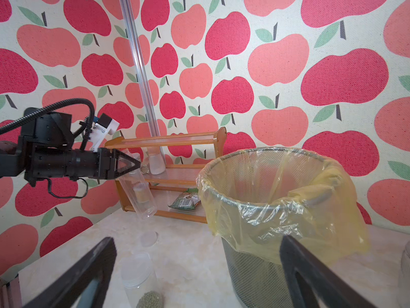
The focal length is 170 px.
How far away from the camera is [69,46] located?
66.0 cm

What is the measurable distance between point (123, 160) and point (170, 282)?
32.4 cm

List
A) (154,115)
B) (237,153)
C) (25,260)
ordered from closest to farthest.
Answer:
1. (237,153)
2. (25,260)
3. (154,115)

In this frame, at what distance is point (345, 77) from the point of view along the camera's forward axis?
1.662 feet

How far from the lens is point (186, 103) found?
2.753ft

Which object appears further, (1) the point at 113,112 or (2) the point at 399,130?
(1) the point at 113,112

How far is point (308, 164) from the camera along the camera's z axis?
38.7cm

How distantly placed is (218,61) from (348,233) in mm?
649

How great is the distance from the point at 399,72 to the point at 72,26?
1.094 m

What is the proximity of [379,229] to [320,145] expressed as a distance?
263mm

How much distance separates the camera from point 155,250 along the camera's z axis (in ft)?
1.840

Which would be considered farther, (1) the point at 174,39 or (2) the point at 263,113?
(1) the point at 174,39

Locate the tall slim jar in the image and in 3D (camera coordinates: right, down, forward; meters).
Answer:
(140, 196), at (-0.169, 0.103, 0.437)

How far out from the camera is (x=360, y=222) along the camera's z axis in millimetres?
262

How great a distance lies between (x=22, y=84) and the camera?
0.560 metres

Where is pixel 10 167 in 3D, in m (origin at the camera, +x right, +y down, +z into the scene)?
(-0.311, 0.021, 0.256)

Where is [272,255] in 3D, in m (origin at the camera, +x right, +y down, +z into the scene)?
(0.095, 0.135, 0.256)

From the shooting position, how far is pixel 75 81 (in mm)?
690
